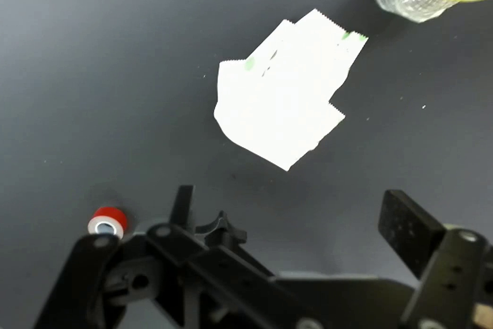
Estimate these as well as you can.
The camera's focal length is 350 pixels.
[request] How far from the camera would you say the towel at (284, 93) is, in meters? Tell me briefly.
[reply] The towel at (284, 93) has a depth from the camera of 0.431 meters.
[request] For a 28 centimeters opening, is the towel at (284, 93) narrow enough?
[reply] Yep.
